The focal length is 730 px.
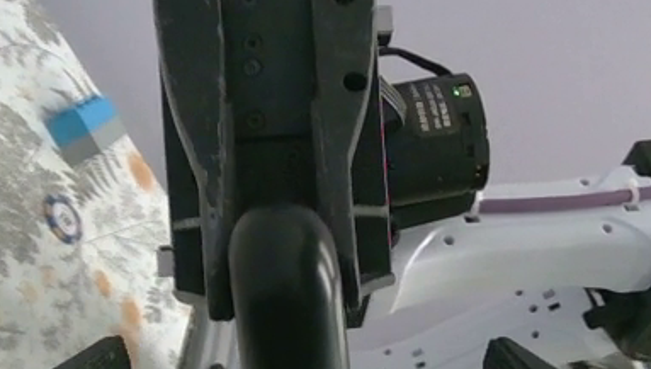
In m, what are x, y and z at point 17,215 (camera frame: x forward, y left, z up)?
(0.506, 0.215, -0.022)

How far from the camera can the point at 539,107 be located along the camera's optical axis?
0.795 metres

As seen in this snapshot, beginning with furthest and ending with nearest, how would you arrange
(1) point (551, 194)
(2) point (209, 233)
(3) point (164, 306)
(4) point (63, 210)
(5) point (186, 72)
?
(3) point (164, 306) → (4) point (63, 210) → (1) point (551, 194) → (5) point (186, 72) → (2) point (209, 233)

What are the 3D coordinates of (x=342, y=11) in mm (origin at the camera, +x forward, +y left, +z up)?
(235, -5, 54)

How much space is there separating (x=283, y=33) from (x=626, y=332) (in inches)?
13.06

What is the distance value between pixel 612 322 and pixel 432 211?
7.69 inches

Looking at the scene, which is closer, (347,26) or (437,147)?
(347,26)

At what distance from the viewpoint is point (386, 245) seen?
0.239 metres

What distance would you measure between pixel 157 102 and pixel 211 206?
24.11 inches

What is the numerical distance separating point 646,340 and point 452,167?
0.721 ft

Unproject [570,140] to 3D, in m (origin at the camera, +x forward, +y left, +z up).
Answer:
(0.813, -0.269, 0.047)

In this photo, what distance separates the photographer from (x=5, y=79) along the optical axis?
1.851 ft

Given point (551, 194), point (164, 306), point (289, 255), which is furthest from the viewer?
point (164, 306)

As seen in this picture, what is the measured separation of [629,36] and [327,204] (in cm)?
66.8

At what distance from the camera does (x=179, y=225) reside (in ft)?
0.730

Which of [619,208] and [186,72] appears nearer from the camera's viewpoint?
[186,72]

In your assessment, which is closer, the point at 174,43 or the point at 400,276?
the point at 174,43

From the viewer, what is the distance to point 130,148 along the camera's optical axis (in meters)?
0.720

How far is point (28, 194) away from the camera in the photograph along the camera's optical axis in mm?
529

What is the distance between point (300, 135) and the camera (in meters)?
0.242

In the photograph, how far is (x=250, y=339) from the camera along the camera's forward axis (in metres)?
0.151

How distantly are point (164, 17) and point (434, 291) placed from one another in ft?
0.752

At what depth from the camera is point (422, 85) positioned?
13.17 inches
